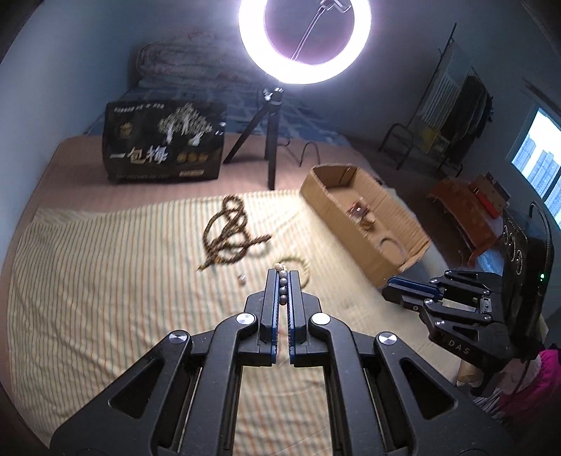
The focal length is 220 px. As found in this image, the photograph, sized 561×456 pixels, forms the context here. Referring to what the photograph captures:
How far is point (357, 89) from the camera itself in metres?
1.623

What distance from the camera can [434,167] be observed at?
2.524 meters

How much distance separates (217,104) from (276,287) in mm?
356

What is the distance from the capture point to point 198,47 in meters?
0.725

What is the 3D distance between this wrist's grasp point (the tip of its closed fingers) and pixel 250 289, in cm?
15.9

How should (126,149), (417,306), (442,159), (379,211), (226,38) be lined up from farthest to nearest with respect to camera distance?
(442,159) > (226,38) > (379,211) > (126,149) > (417,306)

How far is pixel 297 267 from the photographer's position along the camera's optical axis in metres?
0.320

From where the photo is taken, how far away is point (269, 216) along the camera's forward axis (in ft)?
1.243

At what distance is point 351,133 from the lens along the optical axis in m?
1.992

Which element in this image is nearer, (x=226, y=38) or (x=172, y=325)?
(x=172, y=325)

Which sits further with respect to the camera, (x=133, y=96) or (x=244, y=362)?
(x=133, y=96)

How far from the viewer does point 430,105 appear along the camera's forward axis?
1421 mm

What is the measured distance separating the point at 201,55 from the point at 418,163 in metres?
2.542

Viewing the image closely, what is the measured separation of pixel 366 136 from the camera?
6.757 ft

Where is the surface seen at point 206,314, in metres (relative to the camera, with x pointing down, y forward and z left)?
(0.112, 0.233, 0.090)

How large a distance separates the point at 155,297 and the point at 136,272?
0.150 feet

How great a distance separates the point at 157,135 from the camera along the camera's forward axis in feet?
1.022

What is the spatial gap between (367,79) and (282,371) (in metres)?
2.145

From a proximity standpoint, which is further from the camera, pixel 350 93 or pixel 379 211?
pixel 350 93

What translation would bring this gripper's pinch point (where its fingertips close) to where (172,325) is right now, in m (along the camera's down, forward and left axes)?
(0.086, 0.078, 0.127)

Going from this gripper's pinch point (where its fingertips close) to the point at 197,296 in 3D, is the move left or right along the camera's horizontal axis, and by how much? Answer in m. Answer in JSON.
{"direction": "left", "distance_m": 0.104}

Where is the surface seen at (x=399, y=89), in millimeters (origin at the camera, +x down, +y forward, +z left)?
(-1343, 1657, -1206)

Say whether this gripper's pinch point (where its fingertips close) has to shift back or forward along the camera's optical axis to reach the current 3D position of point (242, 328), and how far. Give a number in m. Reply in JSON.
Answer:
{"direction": "back", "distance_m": 0.057}

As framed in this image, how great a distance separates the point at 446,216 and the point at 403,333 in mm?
1641

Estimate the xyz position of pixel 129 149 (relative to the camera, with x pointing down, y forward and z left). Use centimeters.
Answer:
(-12.5, 29.4, 26.4)

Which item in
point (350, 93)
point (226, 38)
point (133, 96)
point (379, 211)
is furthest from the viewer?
point (350, 93)

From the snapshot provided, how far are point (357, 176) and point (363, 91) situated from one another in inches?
66.59
